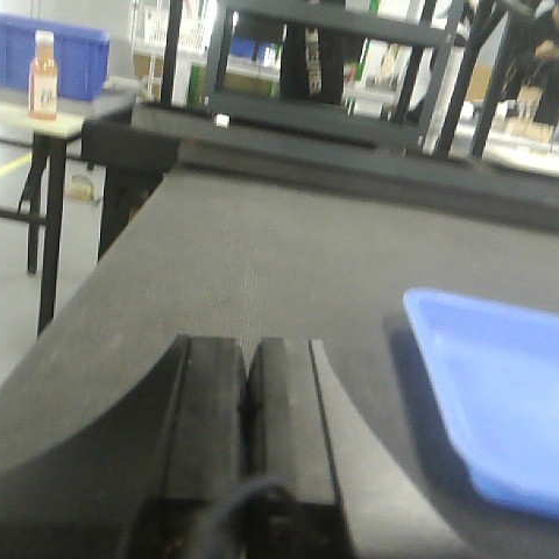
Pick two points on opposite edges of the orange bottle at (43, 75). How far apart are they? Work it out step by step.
Physical size ≈ 18.5 cm
Edge pixels: (43, 32), (43, 119)
Size in pixels = 119 - 32 = 87 px
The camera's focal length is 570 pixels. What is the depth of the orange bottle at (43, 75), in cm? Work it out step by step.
Distance from the camera = focal length × physical size / size in pixels = 570 × 18.5 / 87 = 121.2 cm
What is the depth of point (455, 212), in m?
1.004
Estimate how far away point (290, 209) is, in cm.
84.2
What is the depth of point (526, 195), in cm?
106.7
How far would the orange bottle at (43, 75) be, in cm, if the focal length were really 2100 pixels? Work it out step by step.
Distance from the camera = focal length × physical size / size in pixels = 2100 × 18.5 / 87 = 446.6 cm
